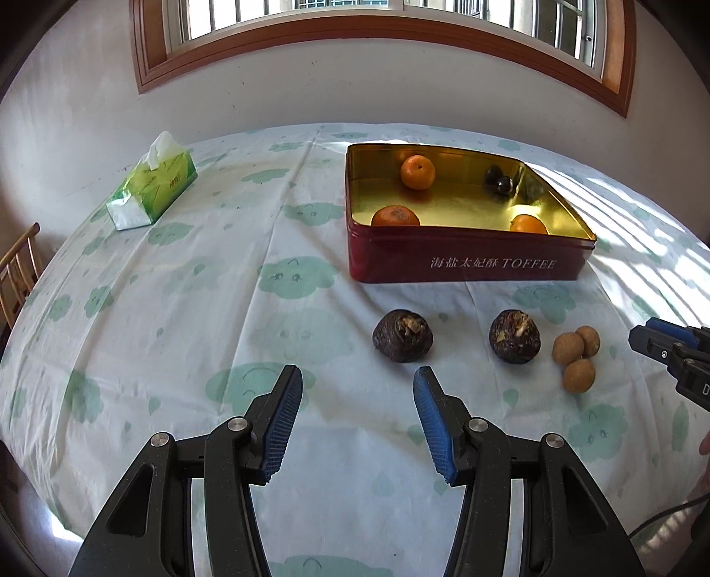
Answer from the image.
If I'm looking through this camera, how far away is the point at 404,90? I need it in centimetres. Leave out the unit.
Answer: 52.6
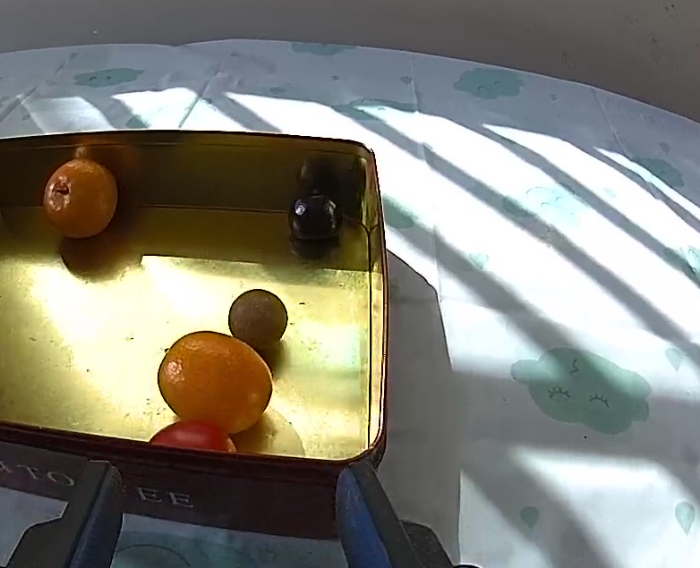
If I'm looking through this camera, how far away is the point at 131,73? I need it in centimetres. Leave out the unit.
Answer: 44.6
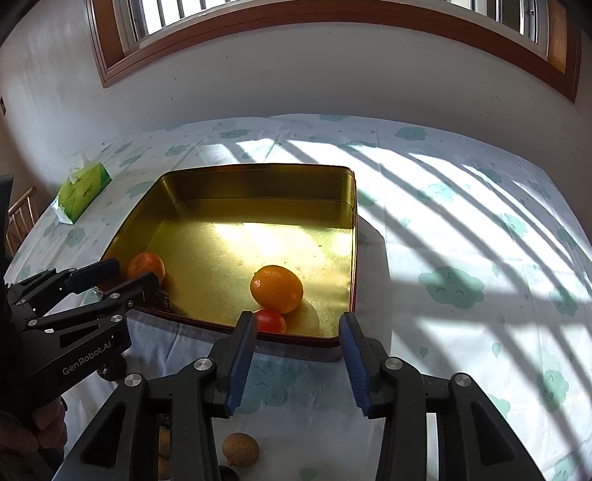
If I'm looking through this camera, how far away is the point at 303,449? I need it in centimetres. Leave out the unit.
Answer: 11.8
